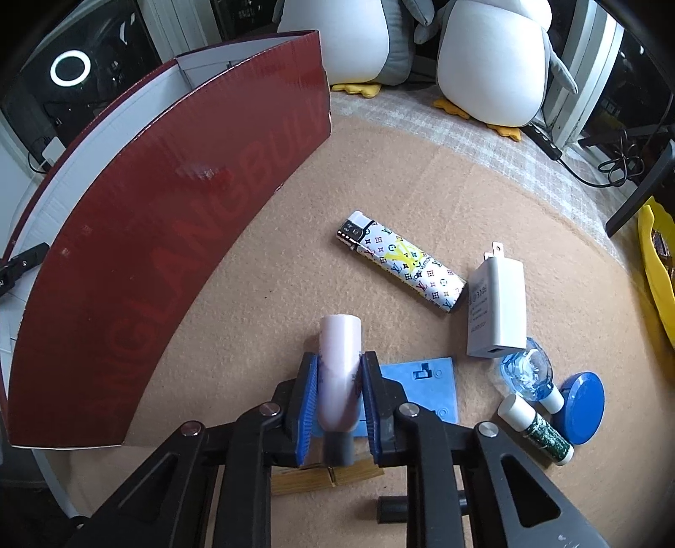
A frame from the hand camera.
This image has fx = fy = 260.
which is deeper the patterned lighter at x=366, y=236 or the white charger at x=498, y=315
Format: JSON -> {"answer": "patterned lighter"}
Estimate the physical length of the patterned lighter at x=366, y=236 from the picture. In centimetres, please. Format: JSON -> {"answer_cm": 8.0}
